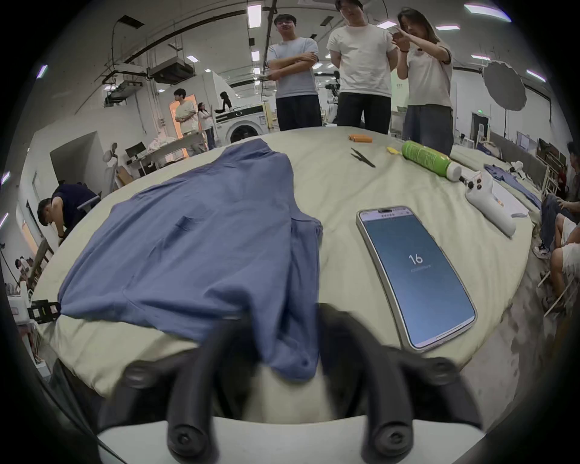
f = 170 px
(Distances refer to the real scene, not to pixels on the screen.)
<question>How far is pixel column 353, row 174 away from pixel column 381, row 329? Roughly is fine. Reply in plain English.</question>
<answer>Approximately 26 centimeters.</answer>
<question>Let me know whether pixel column 436, row 183 is farther from the camera than 11 centimeters. Write 1 for yes and 0 for no.</question>
<answer>1</answer>
<question>quick q: pixel column 381, row 329 farther from cam than pixel column 386, row 223? Write 1 for yes and 0 for no.</question>
<answer>0</answer>
